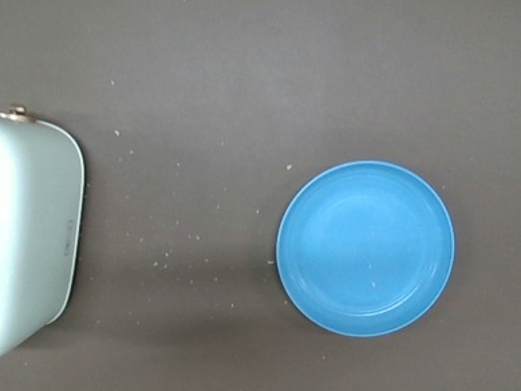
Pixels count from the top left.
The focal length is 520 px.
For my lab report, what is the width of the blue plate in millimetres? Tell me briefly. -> Just about 202 mm.
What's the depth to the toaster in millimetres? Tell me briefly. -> The toaster sits about 461 mm away.
